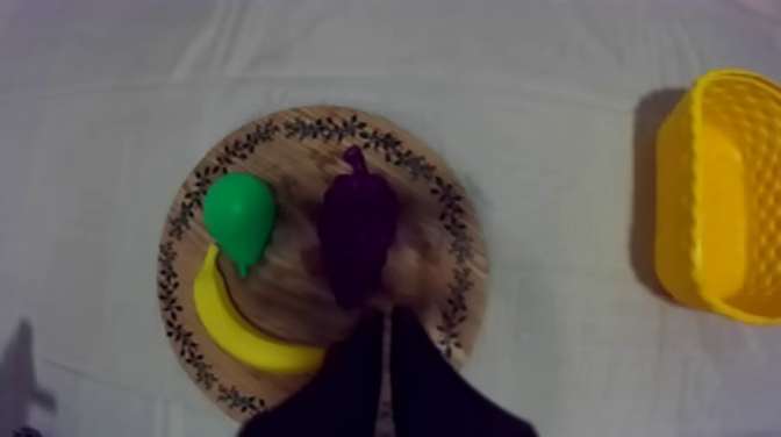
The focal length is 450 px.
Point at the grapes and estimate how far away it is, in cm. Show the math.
Position in the image: (358, 233)
Edges: (337, 303), (369, 173)
Apparent span = √((369 - 337)² + (303 - 173)²) = 134 px
True span ≈ 11.0 cm
Distance = focal length · true span / apparent span = 450 · 11.0 / 134 = 36.9 cm
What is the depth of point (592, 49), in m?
0.42
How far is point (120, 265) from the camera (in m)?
0.40
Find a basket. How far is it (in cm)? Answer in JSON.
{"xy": [715, 209], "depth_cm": 38.9}
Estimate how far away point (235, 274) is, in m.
0.39
